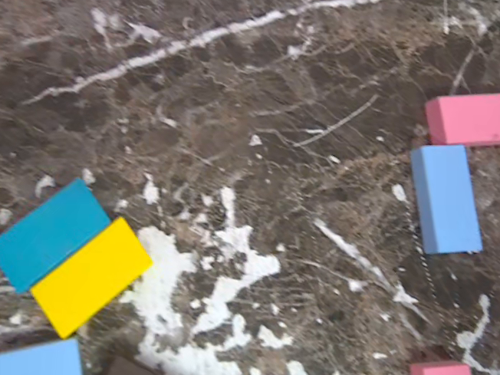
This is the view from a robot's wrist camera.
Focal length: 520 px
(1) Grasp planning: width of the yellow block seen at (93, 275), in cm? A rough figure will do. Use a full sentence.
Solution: To fit around the yellow block seen at (93, 275), the fingers should spread 3 centimeters.
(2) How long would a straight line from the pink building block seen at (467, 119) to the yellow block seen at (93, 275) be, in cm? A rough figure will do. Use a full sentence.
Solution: Between the pink building block seen at (467, 119) and the yellow block seen at (93, 275), the distance is 25 centimeters.
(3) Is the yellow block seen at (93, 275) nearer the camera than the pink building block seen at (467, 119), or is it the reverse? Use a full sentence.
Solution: Looking at the yellow block seen at (93, 275) and the pink building block seen at (467, 119), the camera sits closer to the yellow block.
